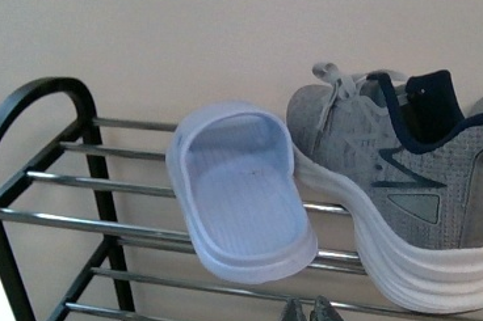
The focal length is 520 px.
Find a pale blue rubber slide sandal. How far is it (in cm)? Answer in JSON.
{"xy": [229, 153], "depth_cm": 47.4}
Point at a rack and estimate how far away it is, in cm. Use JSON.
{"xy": [109, 269], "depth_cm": 63.6}
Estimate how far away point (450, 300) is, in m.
0.31
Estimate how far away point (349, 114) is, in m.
0.38
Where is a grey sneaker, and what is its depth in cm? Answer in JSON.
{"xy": [415, 169], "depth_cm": 30.3}
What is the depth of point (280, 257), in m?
0.34
